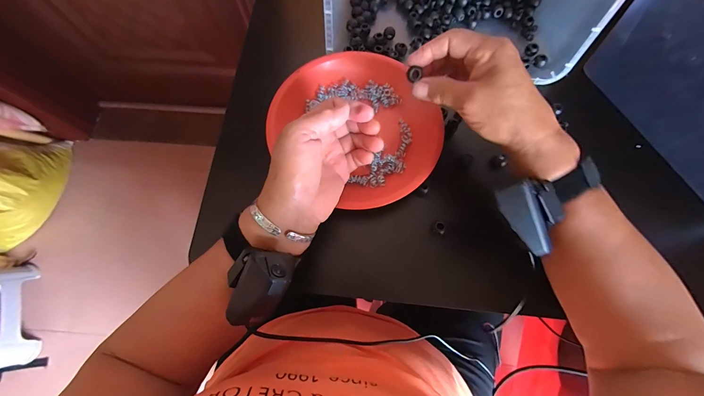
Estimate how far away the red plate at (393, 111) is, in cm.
34.8
